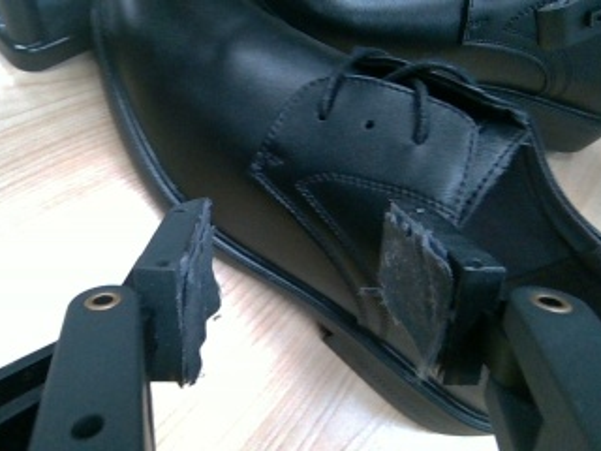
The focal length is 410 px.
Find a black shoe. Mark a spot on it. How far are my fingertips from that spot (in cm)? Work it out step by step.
Where the fingertips would meet: at (293, 232), depth ~ 11.2 cm
Black shoe: at (286, 128), depth ~ 15.0 cm
Ahead = object depth - fingertip depth = 15.0 - 11.2 = 3.8 cm
Right of the fingertips ~ 0.1 cm
Down from the fingertips ~ -3.8 cm
Straight-line distance = sqrt(ahead**2 + right**2 + down**2) = sqrt(3.8**2 + 0.1**2 + (-3.8)**2) = 5.4 cm
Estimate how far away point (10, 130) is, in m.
0.19
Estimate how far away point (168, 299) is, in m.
0.07
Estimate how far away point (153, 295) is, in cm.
7.4
